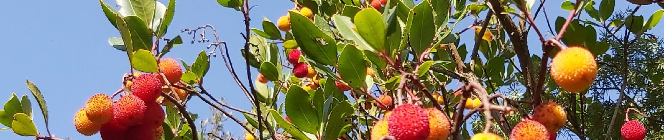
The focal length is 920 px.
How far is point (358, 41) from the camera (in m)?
0.524
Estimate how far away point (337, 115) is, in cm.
52.3
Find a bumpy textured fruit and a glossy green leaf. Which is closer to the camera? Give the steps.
Bumpy textured fruit: pixel (574, 69), depth ≈ 43.7 cm
Glossy green leaf: pixel (312, 40), depth ≈ 53.5 cm
Compare the depths: 43.7 < 53.5
Closer: bumpy textured fruit
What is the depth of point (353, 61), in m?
0.524
